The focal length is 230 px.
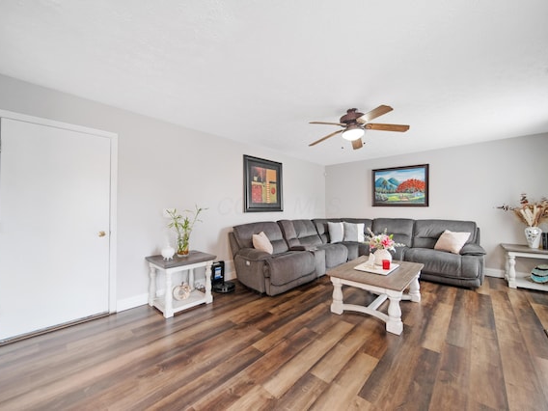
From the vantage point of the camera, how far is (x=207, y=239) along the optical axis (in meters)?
3.55

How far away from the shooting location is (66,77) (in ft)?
6.92

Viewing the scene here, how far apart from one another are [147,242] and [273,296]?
1.79 metres

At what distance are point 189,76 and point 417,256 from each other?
4.06 meters

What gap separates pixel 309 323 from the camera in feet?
7.70

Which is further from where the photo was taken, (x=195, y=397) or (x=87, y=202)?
(x=87, y=202)

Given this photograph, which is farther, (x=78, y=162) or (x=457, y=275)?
(x=457, y=275)

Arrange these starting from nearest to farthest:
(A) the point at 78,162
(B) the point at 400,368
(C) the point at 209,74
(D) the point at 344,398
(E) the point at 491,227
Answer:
(D) the point at 344,398
(B) the point at 400,368
(C) the point at 209,74
(A) the point at 78,162
(E) the point at 491,227

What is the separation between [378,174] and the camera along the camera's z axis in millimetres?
5111

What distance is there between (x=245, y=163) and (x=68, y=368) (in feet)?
10.7

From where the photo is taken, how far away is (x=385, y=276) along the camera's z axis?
2.44 m

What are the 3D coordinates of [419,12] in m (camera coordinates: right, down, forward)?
(0.88, -1.17, 1.34)

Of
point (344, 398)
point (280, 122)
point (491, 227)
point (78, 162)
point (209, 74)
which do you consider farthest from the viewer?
point (491, 227)

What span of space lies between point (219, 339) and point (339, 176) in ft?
15.7

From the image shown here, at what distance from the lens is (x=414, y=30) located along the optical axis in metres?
1.47

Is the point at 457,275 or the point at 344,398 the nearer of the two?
the point at 344,398

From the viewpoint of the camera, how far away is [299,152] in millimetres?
4784

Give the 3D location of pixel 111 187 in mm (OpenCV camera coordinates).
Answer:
(-1871, -208, 2645)

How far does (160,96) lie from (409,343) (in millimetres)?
3438

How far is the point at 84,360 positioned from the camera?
6.06 ft

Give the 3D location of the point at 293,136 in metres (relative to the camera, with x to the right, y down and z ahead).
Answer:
(0.34, -1.14, 3.71)

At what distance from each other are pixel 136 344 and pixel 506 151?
5890mm

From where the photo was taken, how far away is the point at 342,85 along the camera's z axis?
7.08 feet
